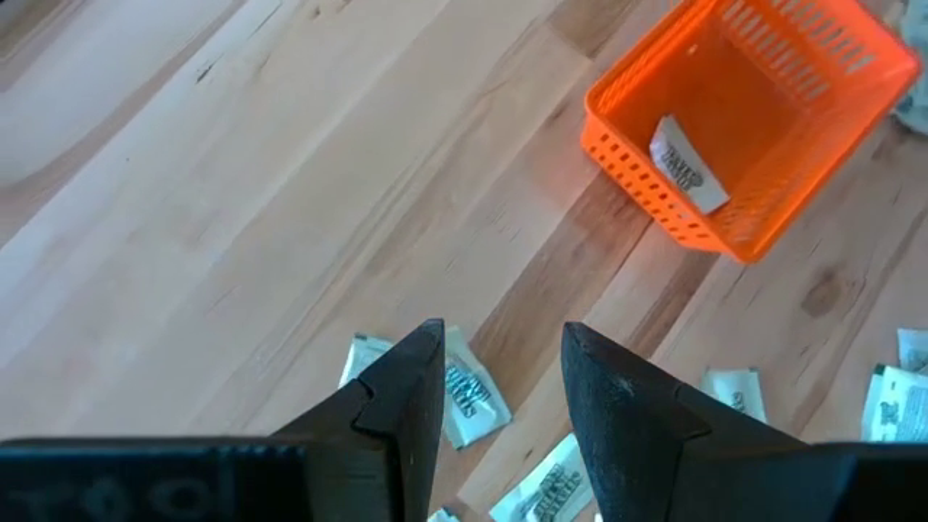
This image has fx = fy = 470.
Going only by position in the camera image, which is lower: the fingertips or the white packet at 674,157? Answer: The fingertips.
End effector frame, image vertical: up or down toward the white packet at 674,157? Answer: Up.
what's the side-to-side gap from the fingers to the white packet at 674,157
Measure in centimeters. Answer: 11.1 cm to the right.
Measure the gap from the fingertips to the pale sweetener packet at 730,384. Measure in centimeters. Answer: 21.8 cm.
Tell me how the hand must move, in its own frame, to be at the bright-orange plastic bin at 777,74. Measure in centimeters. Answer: 18.2 cm to the right, then 6.9 cm up, then 21.6 cm forward.
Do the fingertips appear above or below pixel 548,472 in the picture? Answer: Above.
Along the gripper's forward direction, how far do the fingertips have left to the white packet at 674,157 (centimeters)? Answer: 18.4 cm.
